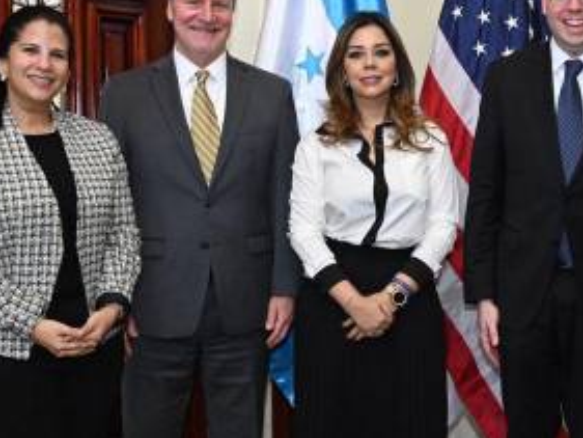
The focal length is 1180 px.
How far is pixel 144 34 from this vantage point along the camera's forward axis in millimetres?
3551

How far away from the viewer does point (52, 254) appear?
276 centimetres

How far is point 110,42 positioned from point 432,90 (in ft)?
3.17

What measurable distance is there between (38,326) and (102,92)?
80cm

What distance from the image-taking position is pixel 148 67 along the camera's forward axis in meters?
3.23

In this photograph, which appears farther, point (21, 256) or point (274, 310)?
point (274, 310)

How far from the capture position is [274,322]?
3242mm

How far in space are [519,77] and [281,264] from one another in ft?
2.67

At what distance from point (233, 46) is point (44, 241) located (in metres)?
1.29

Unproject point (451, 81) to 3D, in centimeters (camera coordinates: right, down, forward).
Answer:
(49, -42, 359)

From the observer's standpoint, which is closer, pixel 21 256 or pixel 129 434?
pixel 21 256

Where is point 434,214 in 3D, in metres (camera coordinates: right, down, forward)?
(0.38, -0.01, 3.10)

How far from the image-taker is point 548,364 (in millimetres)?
2973

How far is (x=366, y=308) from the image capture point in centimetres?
297

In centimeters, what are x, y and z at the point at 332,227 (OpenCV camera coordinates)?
(11, 2, 310)

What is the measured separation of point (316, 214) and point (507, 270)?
1.70 ft

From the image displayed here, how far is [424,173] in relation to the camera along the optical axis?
3.06 metres

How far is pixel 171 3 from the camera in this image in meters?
3.17

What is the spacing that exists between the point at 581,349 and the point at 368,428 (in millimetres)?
596

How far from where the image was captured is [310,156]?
10.1ft
